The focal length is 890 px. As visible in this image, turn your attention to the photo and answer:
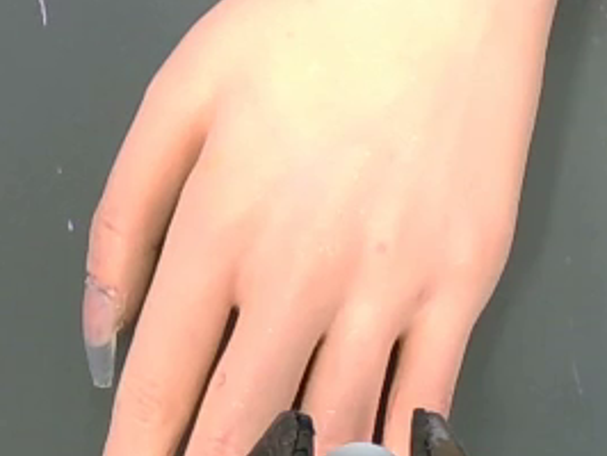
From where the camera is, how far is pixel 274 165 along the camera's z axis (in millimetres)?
184

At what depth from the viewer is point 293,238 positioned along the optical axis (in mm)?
182

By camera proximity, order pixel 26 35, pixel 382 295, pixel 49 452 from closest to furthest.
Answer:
pixel 382 295 < pixel 49 452 < pixel 26 35

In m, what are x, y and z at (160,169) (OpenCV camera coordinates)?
(-0.031, -0.012, 0.199)

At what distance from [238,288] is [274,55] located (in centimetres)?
4.9

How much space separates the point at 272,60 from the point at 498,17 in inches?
1.88

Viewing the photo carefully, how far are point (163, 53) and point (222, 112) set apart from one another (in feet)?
0.183

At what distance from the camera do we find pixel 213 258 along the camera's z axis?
18.6cm

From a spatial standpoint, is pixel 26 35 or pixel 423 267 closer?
pixel 423 267

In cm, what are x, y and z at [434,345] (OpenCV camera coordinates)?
(2.8, 2.5, 18.8)

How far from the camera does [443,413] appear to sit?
0.625 ft

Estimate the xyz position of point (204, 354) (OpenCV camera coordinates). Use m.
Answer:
(-0.021, 0.027, 0.188)

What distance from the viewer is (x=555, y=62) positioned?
0.721ft

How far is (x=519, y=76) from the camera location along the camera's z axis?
190 millimetres

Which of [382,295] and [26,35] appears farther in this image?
[26,35]

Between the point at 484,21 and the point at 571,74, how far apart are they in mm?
42

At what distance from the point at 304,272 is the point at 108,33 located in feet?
0.332

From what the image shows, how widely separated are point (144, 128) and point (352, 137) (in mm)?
49

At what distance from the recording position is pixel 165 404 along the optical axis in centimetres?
18.9

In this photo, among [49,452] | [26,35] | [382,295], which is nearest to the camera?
[382,295]

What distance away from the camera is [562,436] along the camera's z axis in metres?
0.198

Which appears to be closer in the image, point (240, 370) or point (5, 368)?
point (240, 370)

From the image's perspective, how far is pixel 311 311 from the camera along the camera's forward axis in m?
0.182
